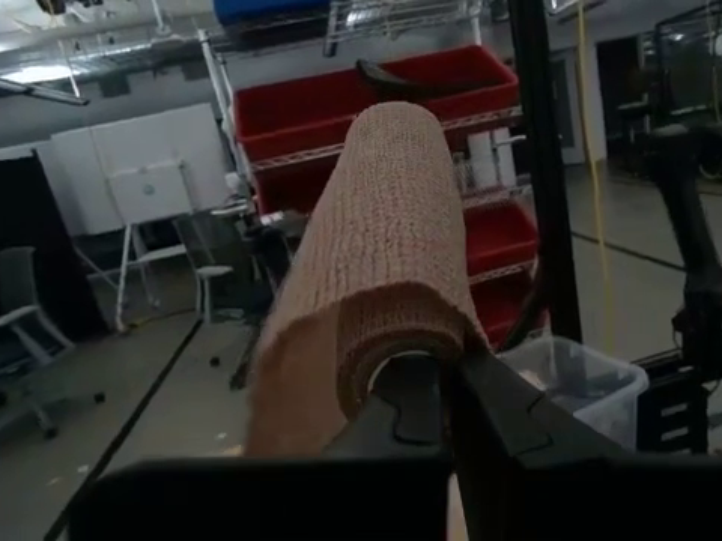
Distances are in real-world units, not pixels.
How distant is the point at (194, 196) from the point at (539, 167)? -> About 15.6 ft
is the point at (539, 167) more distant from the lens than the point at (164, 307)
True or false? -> False
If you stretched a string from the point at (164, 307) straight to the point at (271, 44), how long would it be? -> About 12.3 ft
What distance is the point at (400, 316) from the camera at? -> About 0.3 ft
